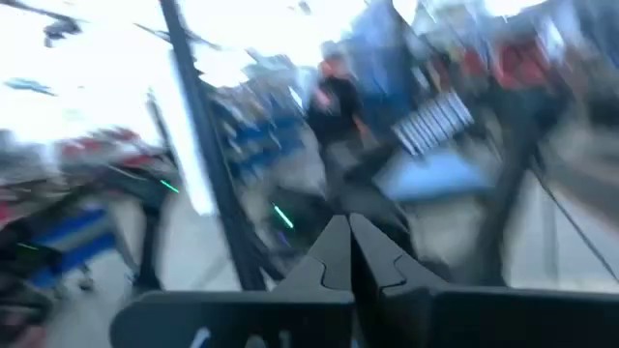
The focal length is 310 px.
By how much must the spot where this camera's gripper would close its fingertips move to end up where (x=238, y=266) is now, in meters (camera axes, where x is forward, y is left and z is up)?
(0.389, 0.132, -0.124)

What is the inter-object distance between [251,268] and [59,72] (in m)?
3.198

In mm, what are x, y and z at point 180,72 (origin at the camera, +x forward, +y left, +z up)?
(419, 180, 140)

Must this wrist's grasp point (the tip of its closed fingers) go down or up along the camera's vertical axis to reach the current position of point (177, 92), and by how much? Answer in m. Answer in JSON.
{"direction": "up", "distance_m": 0.134}

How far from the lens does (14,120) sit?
2.609m

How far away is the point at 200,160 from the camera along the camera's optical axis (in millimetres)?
447

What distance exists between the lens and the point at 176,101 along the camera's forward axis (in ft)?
1.407

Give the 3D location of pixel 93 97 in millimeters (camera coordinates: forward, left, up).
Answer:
(2762, 1974, 716)

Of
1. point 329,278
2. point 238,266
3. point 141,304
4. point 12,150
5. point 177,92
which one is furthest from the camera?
point 12,150

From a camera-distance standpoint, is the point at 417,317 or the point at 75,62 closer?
the point at 417,317

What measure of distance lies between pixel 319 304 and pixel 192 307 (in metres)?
0.014

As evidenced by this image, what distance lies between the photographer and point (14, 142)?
103.07 inches

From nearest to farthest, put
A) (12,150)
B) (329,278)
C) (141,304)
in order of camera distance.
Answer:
(141,304), (329,278), (12,150)

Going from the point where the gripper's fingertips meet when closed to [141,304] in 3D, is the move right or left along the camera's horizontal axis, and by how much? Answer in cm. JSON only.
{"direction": "left", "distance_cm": 3.0}

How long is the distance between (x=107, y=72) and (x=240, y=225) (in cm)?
305.8

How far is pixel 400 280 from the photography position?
0.063m

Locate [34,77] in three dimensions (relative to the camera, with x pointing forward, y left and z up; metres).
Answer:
(2.611, 2.365, 0.840)

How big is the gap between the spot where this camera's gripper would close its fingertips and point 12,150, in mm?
3597

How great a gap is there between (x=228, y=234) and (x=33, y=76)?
3.225 meters

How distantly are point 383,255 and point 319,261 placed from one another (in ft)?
0.051

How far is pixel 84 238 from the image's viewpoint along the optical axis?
2.158m

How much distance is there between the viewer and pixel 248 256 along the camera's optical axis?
1.610 ft

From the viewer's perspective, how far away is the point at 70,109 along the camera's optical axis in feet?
8.881

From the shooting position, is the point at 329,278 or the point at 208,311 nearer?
the point at 208,311

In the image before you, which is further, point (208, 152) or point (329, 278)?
point (208, 152)

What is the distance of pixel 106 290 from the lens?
2636 mm
